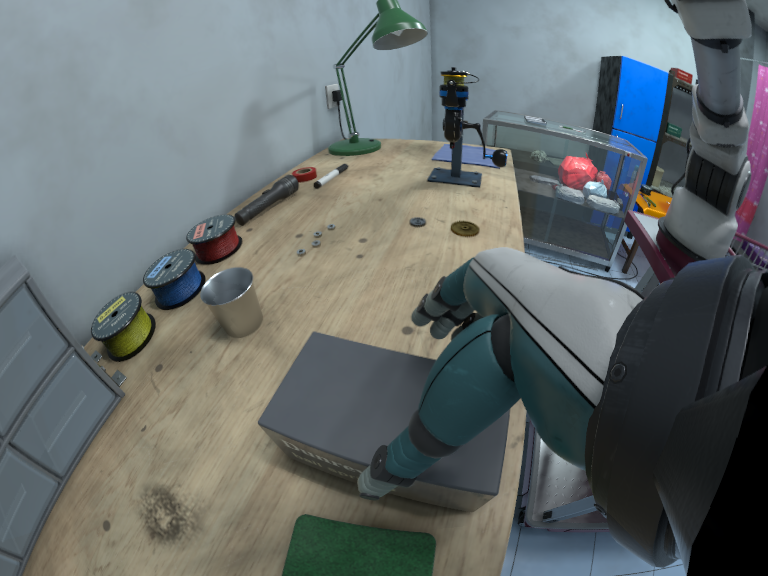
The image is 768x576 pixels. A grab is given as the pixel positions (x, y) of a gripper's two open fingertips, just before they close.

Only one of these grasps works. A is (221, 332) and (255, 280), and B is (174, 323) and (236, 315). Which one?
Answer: A

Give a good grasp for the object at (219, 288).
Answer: [[203, 321], [267, 288]]

